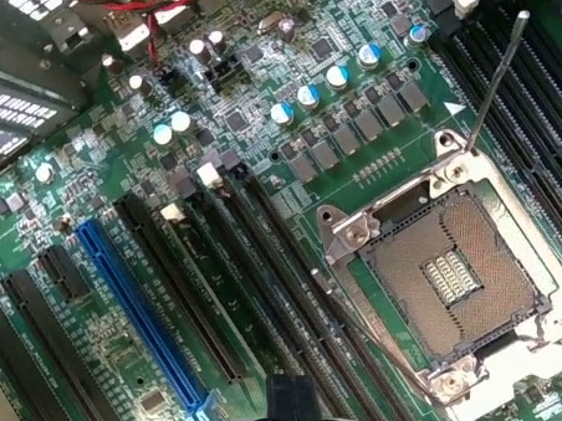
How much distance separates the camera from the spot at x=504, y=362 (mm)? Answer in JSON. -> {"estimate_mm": 196}
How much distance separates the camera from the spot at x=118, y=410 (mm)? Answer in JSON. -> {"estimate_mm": 213}
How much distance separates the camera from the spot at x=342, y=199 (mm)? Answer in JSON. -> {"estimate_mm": 205}
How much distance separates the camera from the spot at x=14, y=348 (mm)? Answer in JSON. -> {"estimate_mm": 208}
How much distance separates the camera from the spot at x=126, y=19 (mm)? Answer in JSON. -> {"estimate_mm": 191}
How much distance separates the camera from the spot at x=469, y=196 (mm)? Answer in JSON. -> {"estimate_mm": 200}
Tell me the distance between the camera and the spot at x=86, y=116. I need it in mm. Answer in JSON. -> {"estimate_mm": 210}
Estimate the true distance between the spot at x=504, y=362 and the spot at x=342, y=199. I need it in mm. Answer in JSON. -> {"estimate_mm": 89}
